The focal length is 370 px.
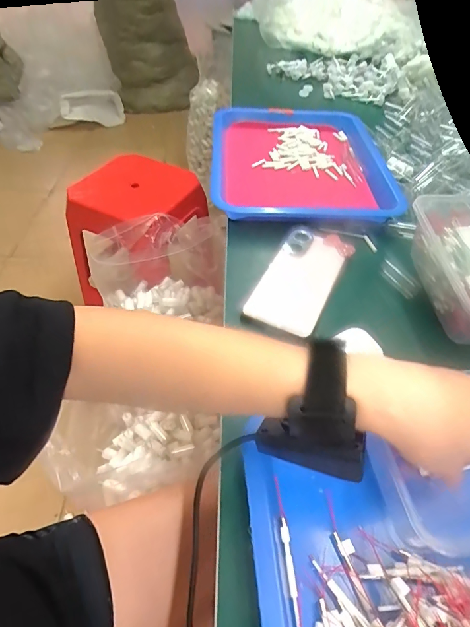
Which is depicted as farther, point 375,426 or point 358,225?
point 358,225

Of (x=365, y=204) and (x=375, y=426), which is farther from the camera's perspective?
(x=365, y=204)

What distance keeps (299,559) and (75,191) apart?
3.438 ft

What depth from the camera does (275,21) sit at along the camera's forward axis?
110.4cm

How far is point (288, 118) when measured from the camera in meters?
0.718

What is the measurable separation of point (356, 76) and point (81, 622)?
1.133 meters

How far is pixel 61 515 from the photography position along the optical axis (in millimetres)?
480

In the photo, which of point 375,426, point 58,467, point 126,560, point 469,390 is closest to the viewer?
point 375,426

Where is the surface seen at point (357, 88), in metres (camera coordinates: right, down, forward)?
(0.282, -0.517, 0.860)

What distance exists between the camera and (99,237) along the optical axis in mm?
791

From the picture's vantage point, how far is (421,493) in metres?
0.279

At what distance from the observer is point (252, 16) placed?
1.342 meters

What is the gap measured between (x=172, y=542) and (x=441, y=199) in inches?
20.30

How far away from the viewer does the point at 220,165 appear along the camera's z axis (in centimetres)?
55.2

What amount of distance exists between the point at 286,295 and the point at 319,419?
0.237 meters

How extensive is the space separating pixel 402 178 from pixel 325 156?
0.492 feet

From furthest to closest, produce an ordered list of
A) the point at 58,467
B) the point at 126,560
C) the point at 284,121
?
the point at 284,121 > the point at 58,467 > the point at 126,560

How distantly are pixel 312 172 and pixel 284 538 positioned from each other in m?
0.529

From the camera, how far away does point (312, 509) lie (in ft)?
0.903

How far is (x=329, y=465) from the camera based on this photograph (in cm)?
24.5

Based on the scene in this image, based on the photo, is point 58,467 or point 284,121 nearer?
point 58,467

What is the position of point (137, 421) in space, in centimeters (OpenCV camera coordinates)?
(-19.9, 22.1, 76.5)

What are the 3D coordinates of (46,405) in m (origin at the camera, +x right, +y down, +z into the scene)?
(-0.120, 0.059, 0.238)
